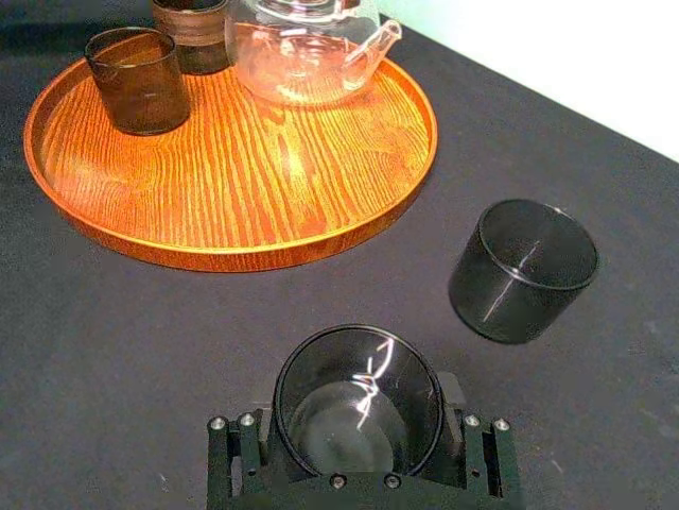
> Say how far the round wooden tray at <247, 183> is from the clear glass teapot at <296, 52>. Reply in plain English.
Between the round wooden tray at <247, 183> and the clear glass teapot at <296, 52>, the distance is 12.2 cm.
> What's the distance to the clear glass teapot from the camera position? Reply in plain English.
The clear glass teapot lies at roughly 34.4 cm from the camera.
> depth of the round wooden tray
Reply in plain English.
Measured from the camera, the round wooden tray is 31.5 cm away.
